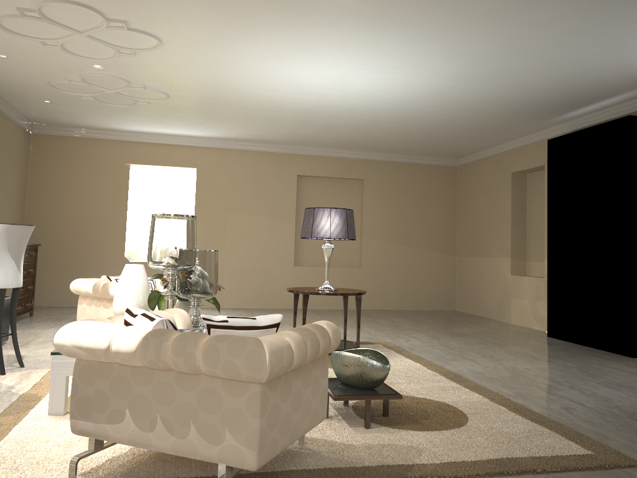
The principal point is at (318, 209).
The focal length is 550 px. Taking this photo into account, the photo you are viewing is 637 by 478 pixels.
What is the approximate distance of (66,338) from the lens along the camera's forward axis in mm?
1901

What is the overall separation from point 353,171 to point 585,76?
13.4 feet

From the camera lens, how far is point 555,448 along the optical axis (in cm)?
237

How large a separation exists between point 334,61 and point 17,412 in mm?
3256

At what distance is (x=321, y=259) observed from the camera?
27.0 ft

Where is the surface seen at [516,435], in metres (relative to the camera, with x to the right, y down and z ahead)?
(0.91, 1.04, 2.53)

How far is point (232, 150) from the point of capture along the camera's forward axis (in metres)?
7.90

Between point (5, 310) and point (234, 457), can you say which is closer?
point (234, 457)

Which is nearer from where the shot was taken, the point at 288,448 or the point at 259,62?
the point at 288,448

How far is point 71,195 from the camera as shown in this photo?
737cm

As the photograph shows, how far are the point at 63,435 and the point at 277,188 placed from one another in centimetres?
584

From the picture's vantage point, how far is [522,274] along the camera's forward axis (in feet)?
23.5

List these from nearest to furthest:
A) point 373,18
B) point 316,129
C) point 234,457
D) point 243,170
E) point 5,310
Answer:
1. point 234,457
2. point 373,18
3. point 5,310
4. point 316,129
5. point 243,170

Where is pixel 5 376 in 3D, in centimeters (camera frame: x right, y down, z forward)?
(-191, 102, 337)

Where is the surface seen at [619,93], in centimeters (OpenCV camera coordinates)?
(276, -106, 505)

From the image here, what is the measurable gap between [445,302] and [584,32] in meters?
5.43

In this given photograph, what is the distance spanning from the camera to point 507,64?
4392mm

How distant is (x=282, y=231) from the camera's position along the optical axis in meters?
7.98

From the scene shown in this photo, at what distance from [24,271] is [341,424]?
4560 mm

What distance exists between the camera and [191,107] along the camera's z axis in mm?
6125

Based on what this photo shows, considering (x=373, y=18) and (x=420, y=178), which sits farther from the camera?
(x=420, y=178)

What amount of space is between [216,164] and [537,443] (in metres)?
6.15

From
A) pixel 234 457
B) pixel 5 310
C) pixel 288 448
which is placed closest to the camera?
pixel 234 457
